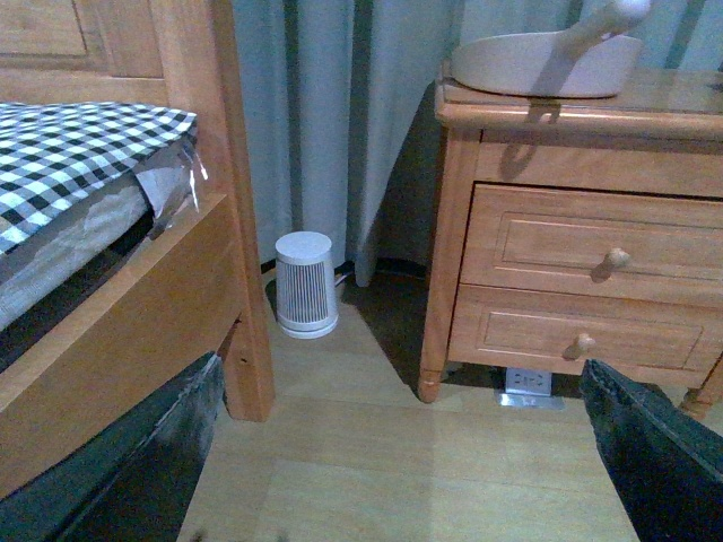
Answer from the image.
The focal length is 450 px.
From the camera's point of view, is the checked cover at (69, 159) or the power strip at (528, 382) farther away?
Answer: the power strip
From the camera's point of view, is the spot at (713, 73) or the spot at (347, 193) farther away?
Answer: the spot at (347, 193)
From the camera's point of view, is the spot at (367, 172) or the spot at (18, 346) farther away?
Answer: the spot at (367, 172)
